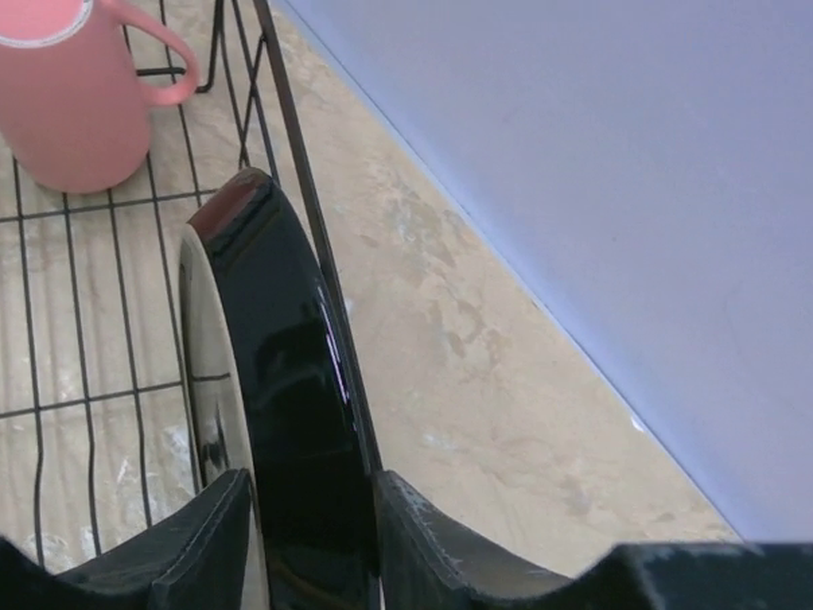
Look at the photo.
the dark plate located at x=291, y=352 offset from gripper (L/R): 4 mm to the left.
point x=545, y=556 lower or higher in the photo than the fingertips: Lower.
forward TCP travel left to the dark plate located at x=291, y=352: 8 mm.
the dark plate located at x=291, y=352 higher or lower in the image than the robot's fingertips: Higher.
